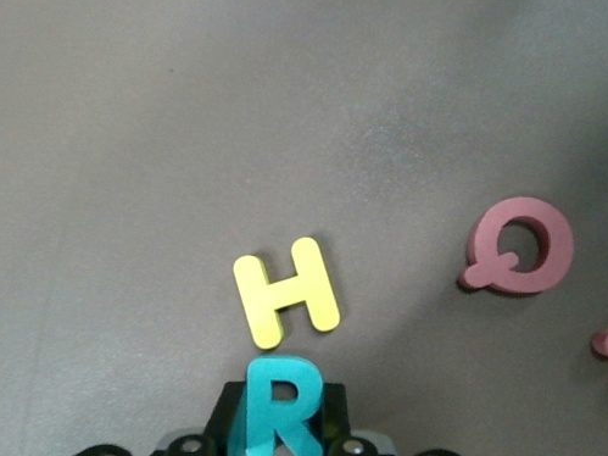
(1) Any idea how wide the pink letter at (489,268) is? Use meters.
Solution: About 0.033 meters
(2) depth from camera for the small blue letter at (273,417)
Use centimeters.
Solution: About 15.0 centimeters
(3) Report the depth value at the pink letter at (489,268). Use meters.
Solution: About 0.153 meters
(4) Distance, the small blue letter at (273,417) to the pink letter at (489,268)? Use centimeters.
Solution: About 8.4 centimeters
